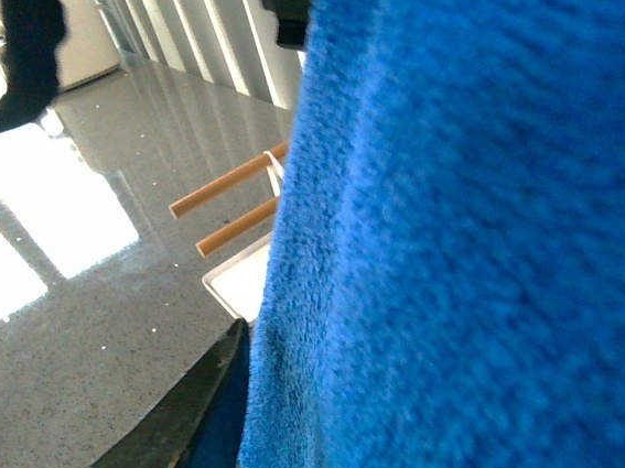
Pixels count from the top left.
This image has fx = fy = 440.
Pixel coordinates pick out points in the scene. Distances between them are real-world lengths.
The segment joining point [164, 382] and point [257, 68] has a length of 74.6 centimeters.
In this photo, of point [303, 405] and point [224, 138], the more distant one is point [224, 138].
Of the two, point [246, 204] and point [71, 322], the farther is point [246, 204].
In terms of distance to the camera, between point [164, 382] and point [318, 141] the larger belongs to point [164, 382].
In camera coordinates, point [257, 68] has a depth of 97.7 centimeters.
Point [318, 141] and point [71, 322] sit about 58.1 centimeters from each other.
